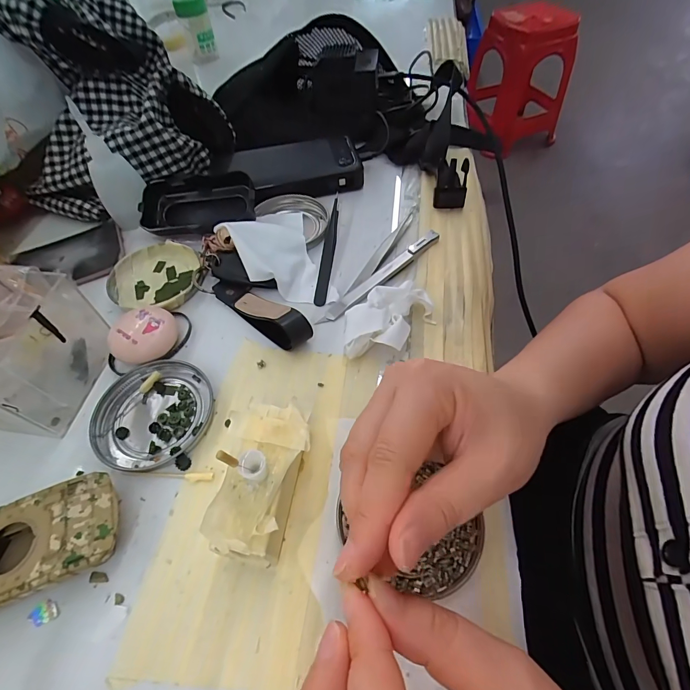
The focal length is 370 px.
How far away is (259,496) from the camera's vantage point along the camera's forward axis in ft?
0.643

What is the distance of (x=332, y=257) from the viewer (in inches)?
13.53

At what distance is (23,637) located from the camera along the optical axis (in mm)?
196

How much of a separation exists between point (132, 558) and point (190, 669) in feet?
0.216

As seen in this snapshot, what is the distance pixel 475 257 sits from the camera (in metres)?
0.326

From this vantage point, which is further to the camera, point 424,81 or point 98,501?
point 424,81

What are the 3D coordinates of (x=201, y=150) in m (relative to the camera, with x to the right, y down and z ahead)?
(-0.150, -0.204, 0.391)

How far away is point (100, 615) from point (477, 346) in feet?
0.926

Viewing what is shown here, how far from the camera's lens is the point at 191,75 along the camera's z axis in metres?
0.655

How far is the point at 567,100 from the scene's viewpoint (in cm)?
185.5

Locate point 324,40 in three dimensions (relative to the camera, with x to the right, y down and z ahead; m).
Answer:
(-0.025, -0.379, 0.465)

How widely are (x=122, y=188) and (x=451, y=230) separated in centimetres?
31.2

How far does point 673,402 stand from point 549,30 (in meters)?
2.032

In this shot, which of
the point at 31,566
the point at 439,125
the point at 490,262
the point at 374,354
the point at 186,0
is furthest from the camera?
the point at 186,0

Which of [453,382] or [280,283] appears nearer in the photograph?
[453,382]

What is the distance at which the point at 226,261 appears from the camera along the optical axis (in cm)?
31.8

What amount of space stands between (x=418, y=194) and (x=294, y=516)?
12.76 inches

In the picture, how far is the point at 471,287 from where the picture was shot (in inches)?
12.17

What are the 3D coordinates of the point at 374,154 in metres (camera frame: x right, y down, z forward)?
(0.032, -0.208, 0.409)

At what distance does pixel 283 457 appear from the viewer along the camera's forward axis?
0.683 feet

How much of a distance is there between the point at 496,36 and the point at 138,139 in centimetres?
198.0

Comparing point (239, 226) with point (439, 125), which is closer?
point (239, 226)

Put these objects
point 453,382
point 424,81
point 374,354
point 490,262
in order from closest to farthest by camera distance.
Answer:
point 453,382
point 374,354
point 490,262
point 424,81
